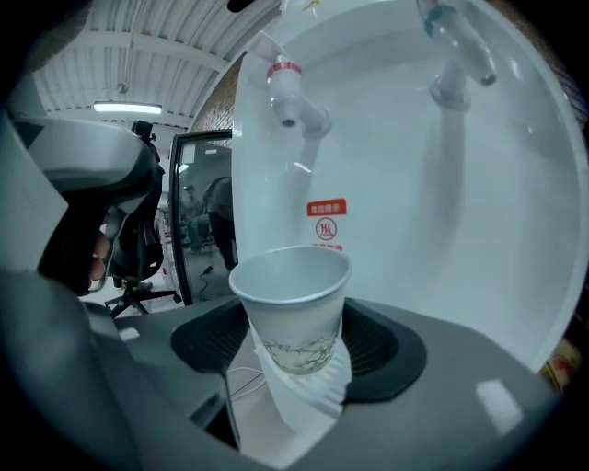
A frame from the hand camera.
At what distance from the camera does point column 248, row 270 appear (inches)?
4 in

Please tell me the depth of point column 224, row 203 as seen from the camera. (Unit: inches)
23 in

I'd like to know the distance between point column 244, row 358 and point column 248, row 270. (Unit: inches)
22 in

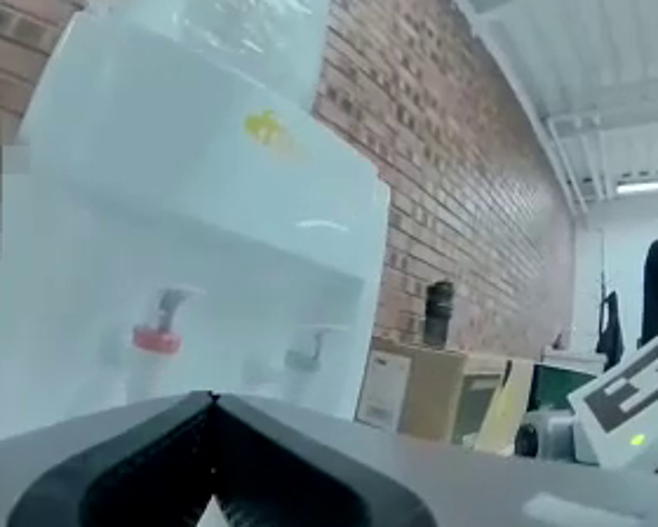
At what distance from the camera does point column 90, row 189 appear (inches)?
5 in

Please tell me the depth of point column 226, row 215 as seen from the camera. (Unit: inches)
8 in

I'd like to know the distance between point column 226, row 215 and point column 90, row 189. (Unit: inches)
3 in

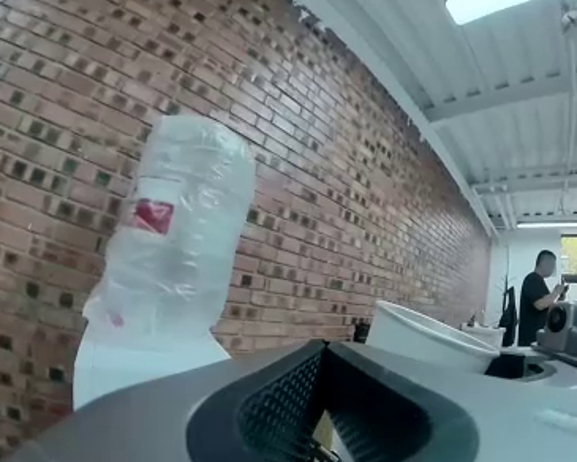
At what distance from the camera does point column 490, row 320 appear (inches)?
127 in

Please tell me the depth of point column 320, row 317 as seen from the camera. (Unit: inches)
42 in

I'd like to know the distance between point column 490, row 320 and point column 320, row 317. (Unit: inches)
167 in

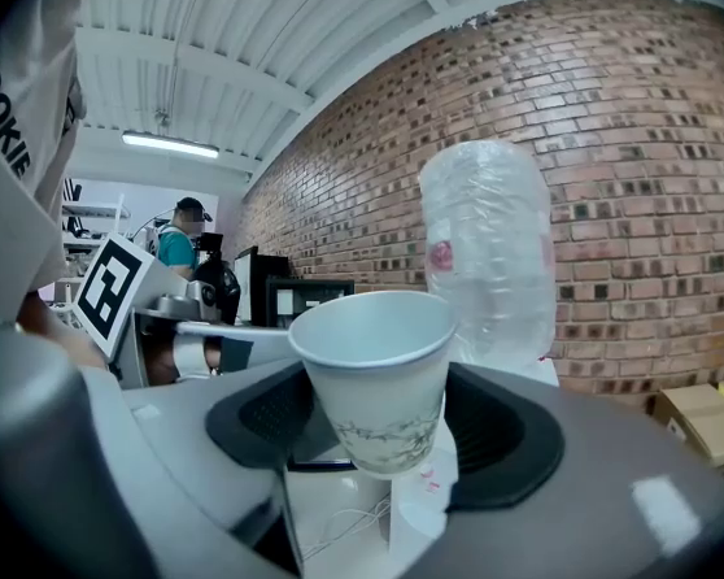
At what distance from the camera does point column 361, row 152 appear (inches)?
37 in

Please tell me the depth of point column 256, row 160 as seen from the camera. (Unit: inches)
95 in

I'd like to know the distance between point column 274, row 284 and point column 404, row 188. (Unit: inches)
27 in

